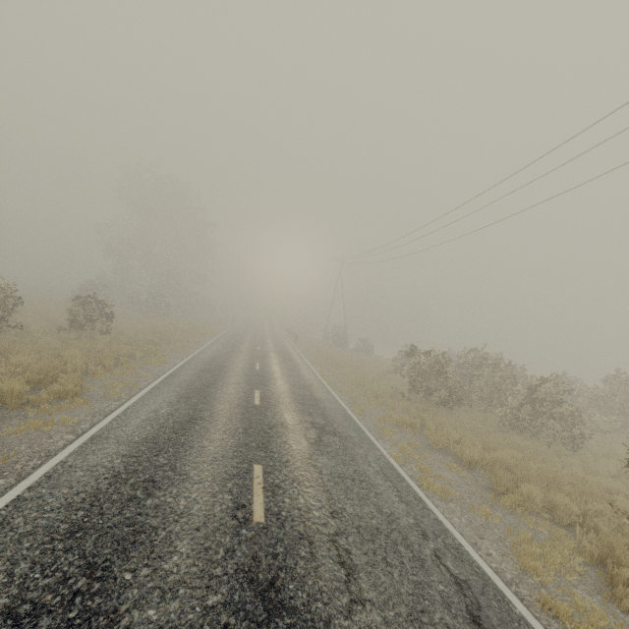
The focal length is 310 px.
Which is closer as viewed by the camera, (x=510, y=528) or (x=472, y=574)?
(x=472, y=574)

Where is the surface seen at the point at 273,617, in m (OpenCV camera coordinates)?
(-0.44, 3.29, 3.41)

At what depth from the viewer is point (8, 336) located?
12344mm

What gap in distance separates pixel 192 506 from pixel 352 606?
8.88 feet

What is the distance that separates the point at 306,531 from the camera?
4.88 metres

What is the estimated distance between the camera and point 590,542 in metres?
6.67

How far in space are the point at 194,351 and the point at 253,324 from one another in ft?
104

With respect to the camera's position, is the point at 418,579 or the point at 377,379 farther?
the point at 377,379

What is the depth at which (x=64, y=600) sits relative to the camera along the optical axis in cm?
323

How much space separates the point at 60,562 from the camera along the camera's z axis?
3.64 m

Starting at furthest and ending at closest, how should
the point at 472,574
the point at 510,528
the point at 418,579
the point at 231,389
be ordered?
the point at 231,389, the point at 510,528, the point at 472,574, the point at 418,579

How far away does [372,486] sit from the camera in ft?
22.2

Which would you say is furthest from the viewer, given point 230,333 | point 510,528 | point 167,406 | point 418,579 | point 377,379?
point 230,333

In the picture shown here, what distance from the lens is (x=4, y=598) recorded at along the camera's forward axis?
316cm

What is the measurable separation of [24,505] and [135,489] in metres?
1.38

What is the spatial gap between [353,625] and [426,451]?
7.28 meters

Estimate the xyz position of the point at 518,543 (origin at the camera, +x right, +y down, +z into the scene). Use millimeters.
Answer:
(3951, 4427, 6094)

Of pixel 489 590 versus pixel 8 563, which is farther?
pixel 489 590

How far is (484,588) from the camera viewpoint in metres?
4.54

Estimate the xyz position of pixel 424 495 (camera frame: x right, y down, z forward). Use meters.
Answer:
(2.40, 3.98, 6.89)
